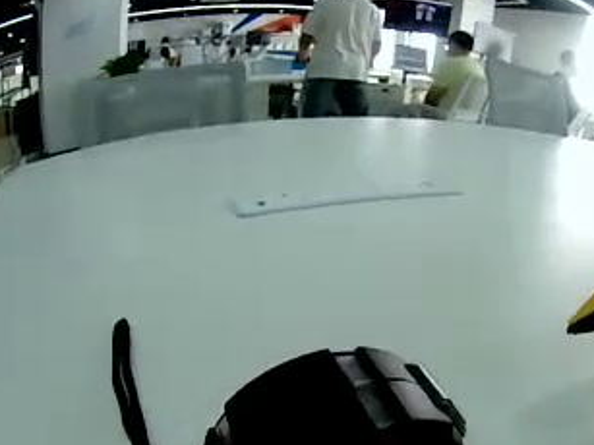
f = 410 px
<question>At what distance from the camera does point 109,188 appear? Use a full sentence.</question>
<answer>Measured from the camera, point 109,188 is 55.0cm away.</answer>
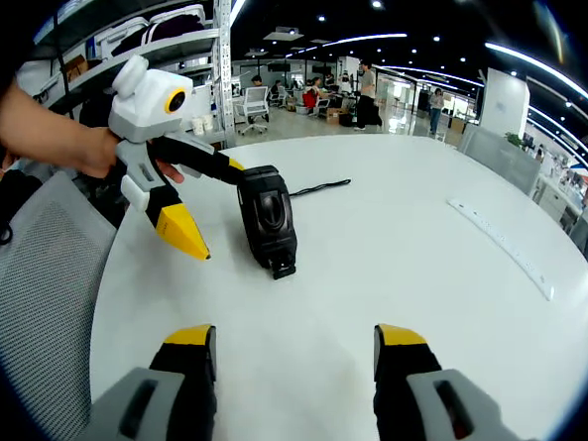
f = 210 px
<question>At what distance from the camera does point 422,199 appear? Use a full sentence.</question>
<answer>Measured from the camera, point 422,199 is 33.3cm away.</answer>
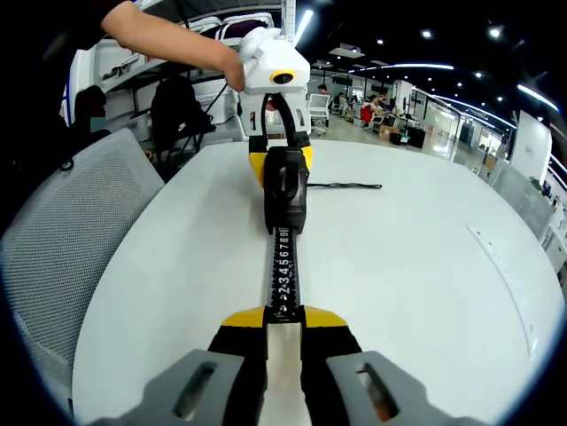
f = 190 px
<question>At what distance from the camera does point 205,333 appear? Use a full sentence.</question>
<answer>Measured from the camera, point 205,333 is 12.4cm away.</answer>
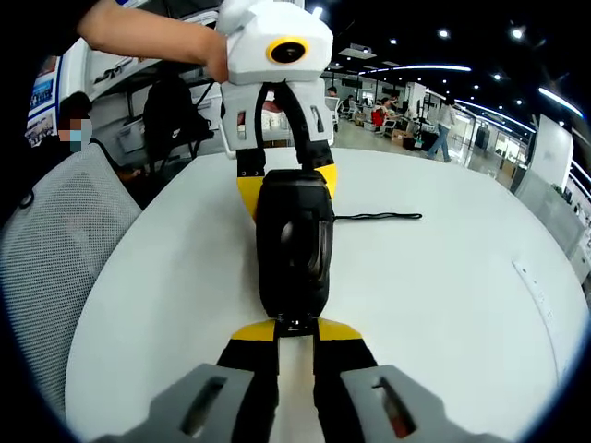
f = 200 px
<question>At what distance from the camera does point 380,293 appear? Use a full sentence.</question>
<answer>Measured from the camera, point 380,293 is 15.2cm away.</answer>
